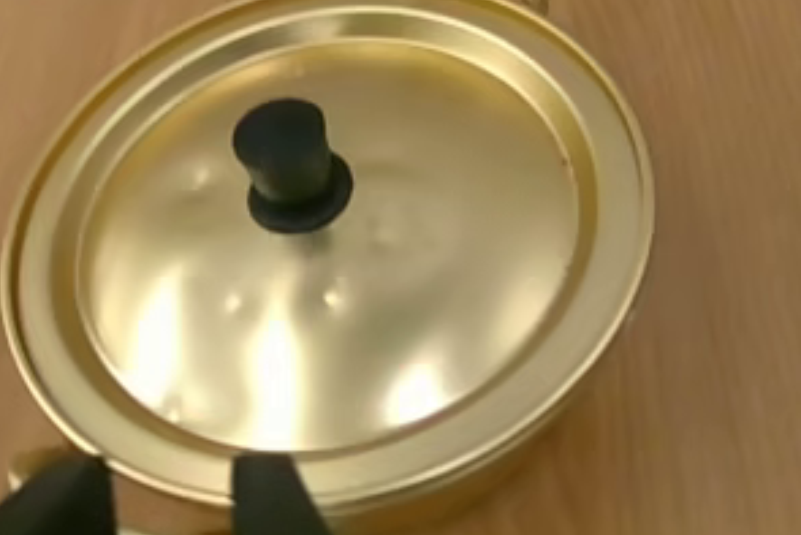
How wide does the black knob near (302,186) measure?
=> It's about 20 mm across.
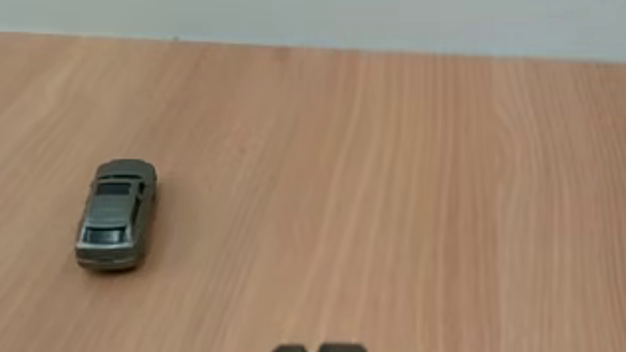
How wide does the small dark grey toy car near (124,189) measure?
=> It's about 26 mm across.
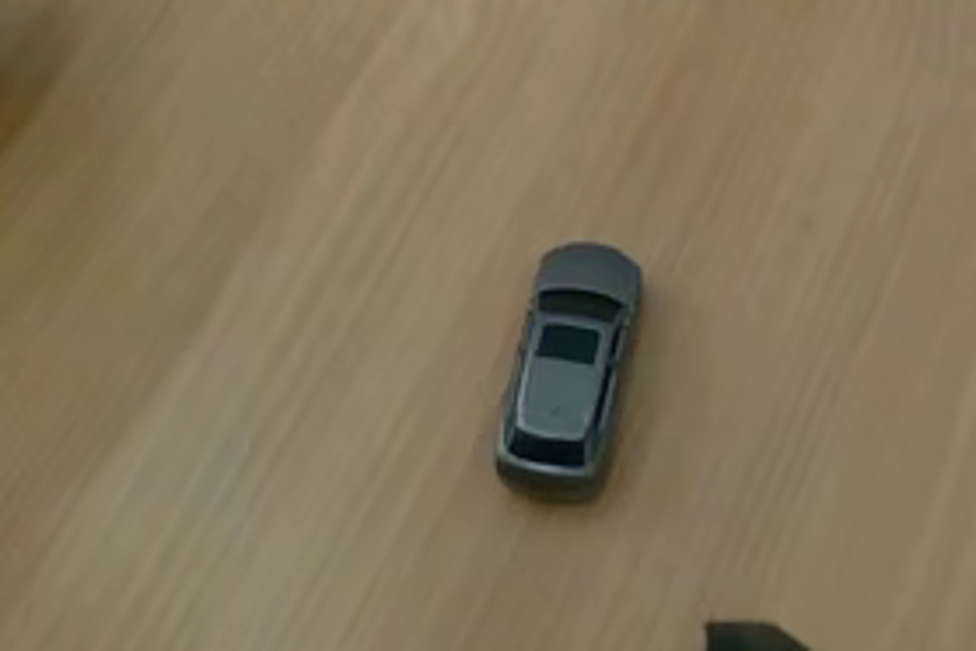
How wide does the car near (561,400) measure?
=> It's about 24 mm across.
